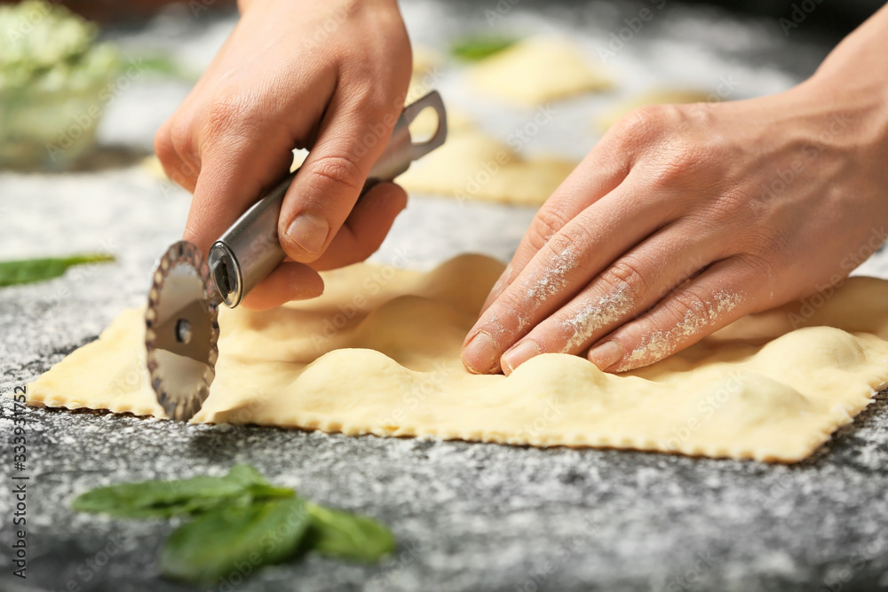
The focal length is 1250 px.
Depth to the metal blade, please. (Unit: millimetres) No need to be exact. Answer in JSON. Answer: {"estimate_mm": 424}
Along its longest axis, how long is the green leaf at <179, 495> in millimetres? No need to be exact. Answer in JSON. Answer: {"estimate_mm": 70}
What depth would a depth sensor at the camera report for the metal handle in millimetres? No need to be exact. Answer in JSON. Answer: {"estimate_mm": 454}
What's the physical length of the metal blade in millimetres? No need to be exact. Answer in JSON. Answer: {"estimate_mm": 61}
